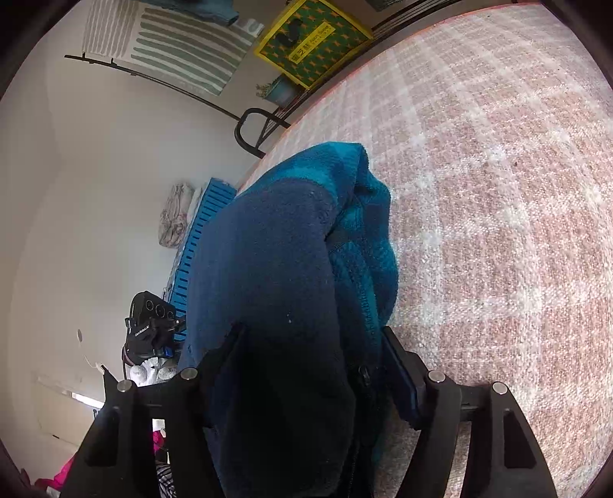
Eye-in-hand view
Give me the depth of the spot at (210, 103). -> 888mm
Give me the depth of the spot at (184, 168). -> 1864mm
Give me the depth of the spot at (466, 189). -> 108mm
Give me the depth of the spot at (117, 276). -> 2013mm
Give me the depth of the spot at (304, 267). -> 88mm
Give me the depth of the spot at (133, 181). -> 1942mm
